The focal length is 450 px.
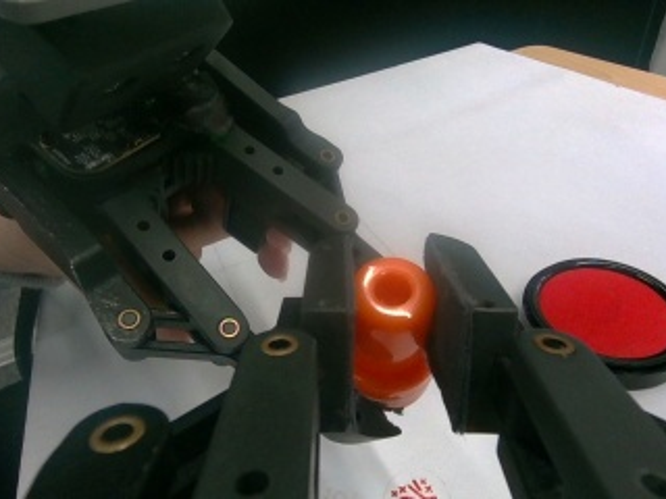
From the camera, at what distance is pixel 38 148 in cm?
11.0

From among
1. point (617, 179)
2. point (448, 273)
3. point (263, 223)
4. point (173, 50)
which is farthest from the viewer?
point (617, 179)

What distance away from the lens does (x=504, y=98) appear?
414mm

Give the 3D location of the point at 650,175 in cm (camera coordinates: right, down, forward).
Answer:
(21.1, -4.9, 29.1)

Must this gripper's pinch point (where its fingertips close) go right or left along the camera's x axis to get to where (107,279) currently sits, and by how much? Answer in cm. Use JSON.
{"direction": "left", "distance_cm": 6.5}

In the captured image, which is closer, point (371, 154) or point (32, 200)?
point (32, 200)

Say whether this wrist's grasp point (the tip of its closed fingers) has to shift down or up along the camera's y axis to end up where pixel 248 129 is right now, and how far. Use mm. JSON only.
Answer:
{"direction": "up", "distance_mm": 44}

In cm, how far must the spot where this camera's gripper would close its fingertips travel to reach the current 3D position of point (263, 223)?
5.5

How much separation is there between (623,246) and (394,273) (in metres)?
0.219

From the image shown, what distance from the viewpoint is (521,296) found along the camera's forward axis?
0.745 feet

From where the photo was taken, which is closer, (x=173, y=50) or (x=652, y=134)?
(x=173, y=50)

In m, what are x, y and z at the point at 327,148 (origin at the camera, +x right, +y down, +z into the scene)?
(-0.002, -0.032, 0.143)

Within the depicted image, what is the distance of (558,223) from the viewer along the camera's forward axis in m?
0.267

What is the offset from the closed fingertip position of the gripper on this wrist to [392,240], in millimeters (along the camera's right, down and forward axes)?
(24, -12, 165)

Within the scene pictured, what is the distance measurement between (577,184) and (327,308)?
0.285 metres

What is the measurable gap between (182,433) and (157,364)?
182 millimetres

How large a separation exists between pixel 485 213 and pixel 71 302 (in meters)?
0.257

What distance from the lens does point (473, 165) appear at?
1.084 feet

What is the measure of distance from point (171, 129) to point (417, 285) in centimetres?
8.0

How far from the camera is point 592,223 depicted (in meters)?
0.263

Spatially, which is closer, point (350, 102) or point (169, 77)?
point (169, 77)

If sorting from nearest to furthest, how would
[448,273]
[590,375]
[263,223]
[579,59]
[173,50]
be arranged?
[590,375] → [448,273] → [173,50] → [263,223] → [579,59]

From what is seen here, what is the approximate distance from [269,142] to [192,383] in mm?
128

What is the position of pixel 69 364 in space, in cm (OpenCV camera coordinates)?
(-13.4, 5.9, 23.4)

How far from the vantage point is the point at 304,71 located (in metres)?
0.529

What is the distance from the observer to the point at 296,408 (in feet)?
0.175

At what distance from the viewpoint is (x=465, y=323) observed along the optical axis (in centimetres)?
7.1
